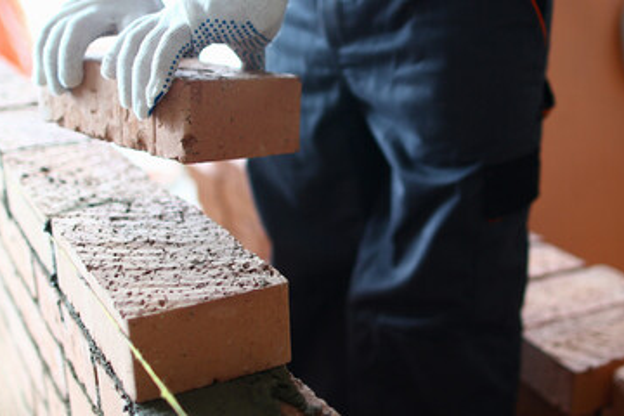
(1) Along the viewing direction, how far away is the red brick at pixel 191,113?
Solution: 726 mm
